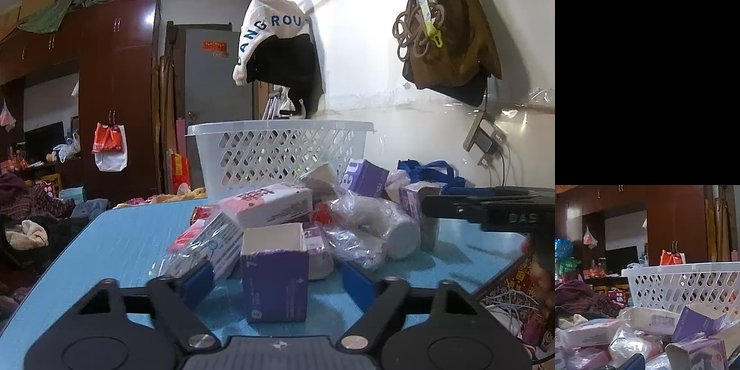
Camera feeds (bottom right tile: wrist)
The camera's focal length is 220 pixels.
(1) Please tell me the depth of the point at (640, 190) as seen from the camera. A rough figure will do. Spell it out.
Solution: Two hundred seventy-eight centimetres.
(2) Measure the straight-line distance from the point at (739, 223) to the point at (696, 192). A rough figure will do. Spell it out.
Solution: Sixty-seven centimetres.
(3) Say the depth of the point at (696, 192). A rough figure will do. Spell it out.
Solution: Two hundred forty-four centimetres.
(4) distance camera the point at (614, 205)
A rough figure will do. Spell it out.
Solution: Two hundred ninety-eight centimetres.
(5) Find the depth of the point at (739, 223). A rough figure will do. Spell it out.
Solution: Two hundred fifty-two centimetres.
